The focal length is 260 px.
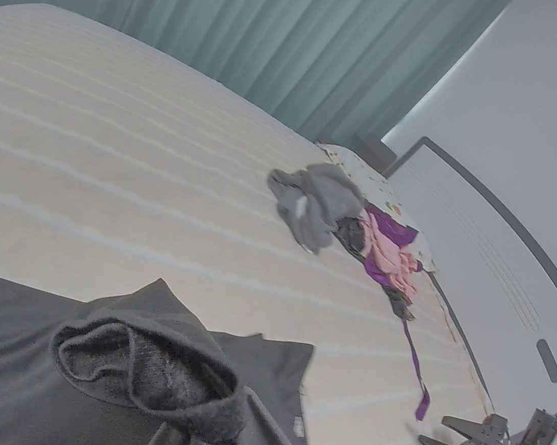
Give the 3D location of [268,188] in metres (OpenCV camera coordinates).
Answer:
(-0.019, -0.072, 0.561)

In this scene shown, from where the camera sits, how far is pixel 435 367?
1.824ft

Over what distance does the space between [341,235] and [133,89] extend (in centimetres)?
58.1

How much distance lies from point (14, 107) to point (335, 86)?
1.638 m

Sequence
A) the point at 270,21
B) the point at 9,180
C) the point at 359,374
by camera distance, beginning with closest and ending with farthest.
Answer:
the point at 9,180, the point at 359,374, the point at 270,21

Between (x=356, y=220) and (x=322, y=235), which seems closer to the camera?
(x=322, y=235)

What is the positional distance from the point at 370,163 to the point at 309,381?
1579 millimetres

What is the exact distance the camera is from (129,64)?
61.9cm

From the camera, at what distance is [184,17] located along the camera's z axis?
1157 mm

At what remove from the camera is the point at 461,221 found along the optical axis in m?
1.099

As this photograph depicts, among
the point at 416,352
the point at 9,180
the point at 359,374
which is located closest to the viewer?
the point at 9,180

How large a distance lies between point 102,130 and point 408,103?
6.163 ft

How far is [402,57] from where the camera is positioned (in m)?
1.463

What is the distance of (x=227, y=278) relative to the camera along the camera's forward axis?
0.297 m

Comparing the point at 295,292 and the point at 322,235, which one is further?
the point at 322,235

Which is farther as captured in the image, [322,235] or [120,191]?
[322,235]

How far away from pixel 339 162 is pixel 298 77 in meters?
0.613

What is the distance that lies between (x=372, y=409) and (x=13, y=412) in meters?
0.397

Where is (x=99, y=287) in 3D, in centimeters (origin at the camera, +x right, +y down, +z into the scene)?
(-14.7, 5.2, 18.2)

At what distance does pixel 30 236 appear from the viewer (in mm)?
163

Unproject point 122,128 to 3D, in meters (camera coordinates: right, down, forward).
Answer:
(-0.239, -0.157, 0.365)

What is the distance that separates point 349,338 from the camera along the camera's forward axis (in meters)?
0.385

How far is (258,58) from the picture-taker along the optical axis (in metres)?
1.377
